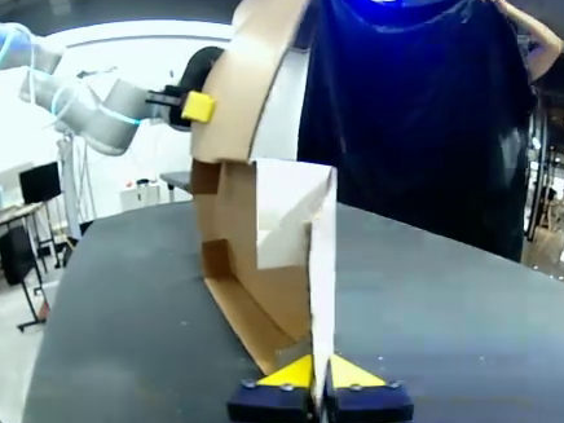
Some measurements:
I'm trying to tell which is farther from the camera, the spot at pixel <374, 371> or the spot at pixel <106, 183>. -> the spot at pixel <106, 183>
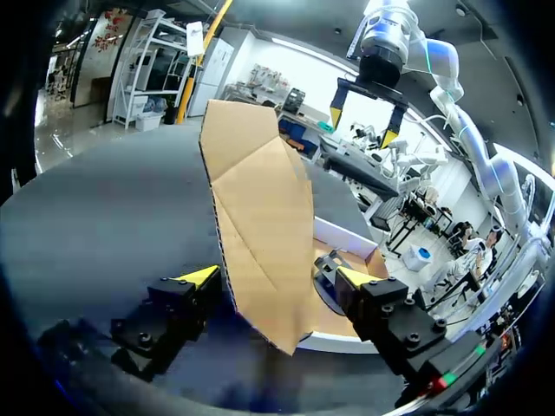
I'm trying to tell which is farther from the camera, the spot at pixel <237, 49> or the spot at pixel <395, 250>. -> the spot at pixel <237, 49>
